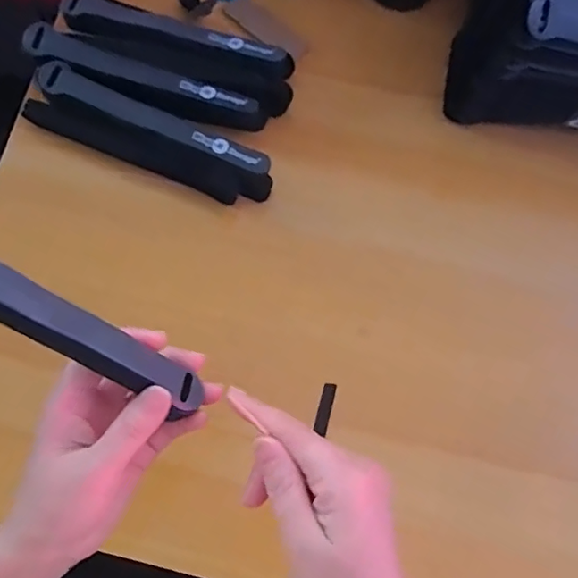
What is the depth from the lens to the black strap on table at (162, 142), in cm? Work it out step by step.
Edge pixels: (36, 88), (270, 194)
Physical size parallel to the image plane: about 21.1 cm
Apparent size = sqrt((270 - 36)^2 + (194 - 88)^2) = 257 px
Focal length: about 540 px
Distance = focal length * physical size / apparent size = 540 * 21.1 / 257 = 44.3 cm
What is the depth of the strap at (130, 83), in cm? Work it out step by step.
Edge pixels: (22, 37), (264, 126)
Physical size parallel to the image plane: about 21.5 cm
Apparent size = sqrt((264 - 22)^2 + (126 - 37)^2) = 258 px
Distance = focal length * physical size / apparent size = 540 * 21.5 / 258 = 45.0 cm
